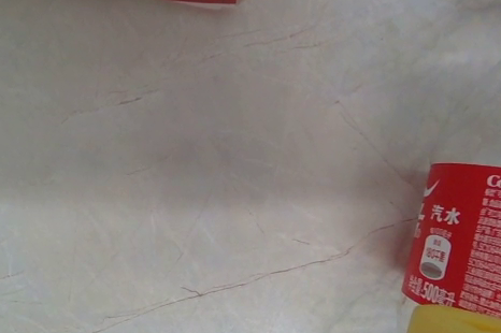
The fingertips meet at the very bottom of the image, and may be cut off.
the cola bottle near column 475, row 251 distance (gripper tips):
3.2 inches.
